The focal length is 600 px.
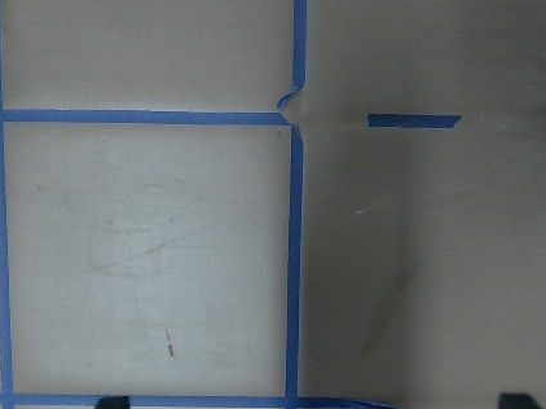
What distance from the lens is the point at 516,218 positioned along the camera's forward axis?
48.6cm

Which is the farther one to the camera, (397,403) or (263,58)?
(397,403)

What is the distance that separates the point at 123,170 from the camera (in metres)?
0.478

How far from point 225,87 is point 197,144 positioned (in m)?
0.050

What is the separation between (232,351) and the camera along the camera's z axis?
0.503 metres

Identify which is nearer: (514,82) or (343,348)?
(514,82)

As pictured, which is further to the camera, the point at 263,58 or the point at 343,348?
the point at 343,348

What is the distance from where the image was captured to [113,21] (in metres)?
0.459

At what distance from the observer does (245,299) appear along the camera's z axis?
19.53 inches

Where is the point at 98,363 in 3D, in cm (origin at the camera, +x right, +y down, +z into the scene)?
(-14.5, 13.2, 50.4)

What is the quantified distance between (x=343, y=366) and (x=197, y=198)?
0.186m

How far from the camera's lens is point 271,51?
0.463 metres

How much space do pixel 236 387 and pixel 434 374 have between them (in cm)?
16.6

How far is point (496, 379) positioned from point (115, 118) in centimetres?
38.1

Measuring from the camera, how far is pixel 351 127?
18.64 inches

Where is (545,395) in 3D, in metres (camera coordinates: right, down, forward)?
(0.230, 0.161, 0.511)

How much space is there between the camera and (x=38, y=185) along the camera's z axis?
0.480 metres

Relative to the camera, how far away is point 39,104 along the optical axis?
1.539 feet

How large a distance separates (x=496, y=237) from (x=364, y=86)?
16.4cm

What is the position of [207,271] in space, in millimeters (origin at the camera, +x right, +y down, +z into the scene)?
(-53, 54, 492)

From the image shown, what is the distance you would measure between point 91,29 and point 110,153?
0.097 m
